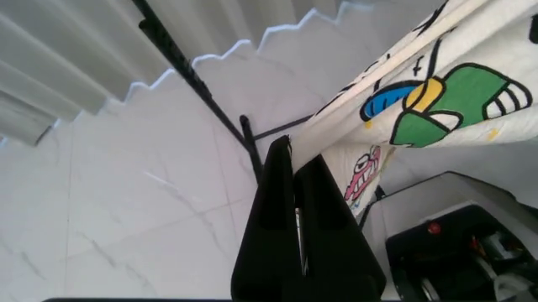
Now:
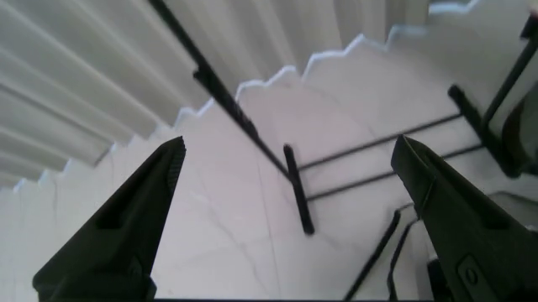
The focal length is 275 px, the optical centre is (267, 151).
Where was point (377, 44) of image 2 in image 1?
[327, 19]
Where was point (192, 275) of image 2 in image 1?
[151, 247]
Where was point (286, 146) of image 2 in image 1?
[242, 117]
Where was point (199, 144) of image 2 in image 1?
[154, 118]
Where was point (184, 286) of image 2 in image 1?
[143, 258]
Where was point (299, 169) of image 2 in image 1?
[255, 138]
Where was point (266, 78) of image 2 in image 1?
[222, 52]
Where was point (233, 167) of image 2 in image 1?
[190, 139]
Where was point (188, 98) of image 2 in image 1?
[140, 71]
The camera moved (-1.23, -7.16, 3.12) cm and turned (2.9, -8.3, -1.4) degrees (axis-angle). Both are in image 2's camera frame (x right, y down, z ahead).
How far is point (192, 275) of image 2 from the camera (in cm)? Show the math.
Match in image 1: (151, 247)
Lens distortion: small
With the camera's turn undone = (151, 247) rotated by (-2.9, 8.3, 1.4) degrees = (192, 255)
Parallax in y = 255 - 275 = -20 px
Pixels from centre = 255 - 151 = 104 px
Depth = (focal length * move down - pixels from centre * move ahead) / parallax = (275 * (-7.16) - 104 * 3.12) / (-20) = (-1969 - 324.48) / (-20) = -2293.48 / (-20) = 114.7 cm
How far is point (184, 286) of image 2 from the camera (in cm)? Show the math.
Match in image 1: (143, 258)
Lens distortion: small
With the camera's turn undone = (143, 258) rotated by (-2.9, 8.3, 1.4) degrees = (184, 266)
Parallax in y = 266 - 286 = -20 px
Pixels from centre = 266 - 151 = 115 px
Depth = (focal length * move down - pixels from centre * move ahead) / parallax = (275 * (-7.16) - 115 * 3.12) / (-20) = (-1969 - 358.8) / (-20) = -2327.8 / (-20) = 116.4 cm
